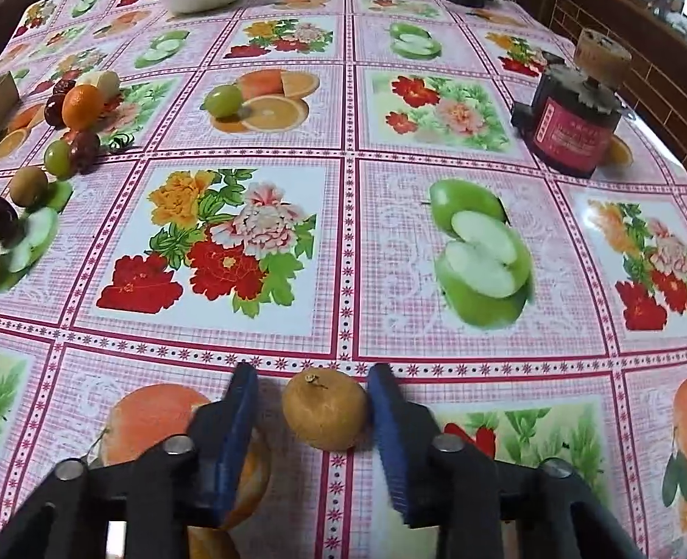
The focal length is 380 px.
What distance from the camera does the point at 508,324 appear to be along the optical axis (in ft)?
0.474

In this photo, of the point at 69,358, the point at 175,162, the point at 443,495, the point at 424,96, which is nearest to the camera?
the point at 443,495

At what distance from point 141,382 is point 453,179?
0.586 feet

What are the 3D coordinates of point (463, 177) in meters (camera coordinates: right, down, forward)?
(0.067, -0.055, 0.194)

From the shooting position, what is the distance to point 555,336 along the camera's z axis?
5.58 inches

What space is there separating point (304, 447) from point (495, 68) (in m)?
0.328

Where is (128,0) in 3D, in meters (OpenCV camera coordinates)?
(-0.320, -0.435, 0.386)

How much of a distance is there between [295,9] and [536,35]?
28.5 cm

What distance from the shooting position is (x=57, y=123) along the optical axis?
8.70 inches

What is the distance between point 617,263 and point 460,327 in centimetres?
11.2

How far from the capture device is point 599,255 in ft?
0.554

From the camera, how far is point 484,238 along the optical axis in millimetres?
170

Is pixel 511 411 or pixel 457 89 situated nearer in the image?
pixel 511 411

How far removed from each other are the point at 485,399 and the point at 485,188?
11.5 centimetres

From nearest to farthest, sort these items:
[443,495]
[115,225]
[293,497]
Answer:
[443,495], [293,497], [115,225]

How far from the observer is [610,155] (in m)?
0.220

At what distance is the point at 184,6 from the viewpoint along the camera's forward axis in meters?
0.330

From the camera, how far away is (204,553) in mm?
87

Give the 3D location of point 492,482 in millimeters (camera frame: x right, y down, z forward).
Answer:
(31, 41, 65)

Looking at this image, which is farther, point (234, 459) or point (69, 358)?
point (69, 358)

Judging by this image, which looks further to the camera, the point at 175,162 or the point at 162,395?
the point at 175,162

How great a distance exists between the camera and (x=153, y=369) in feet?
0.417

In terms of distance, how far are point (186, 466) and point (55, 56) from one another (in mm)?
538
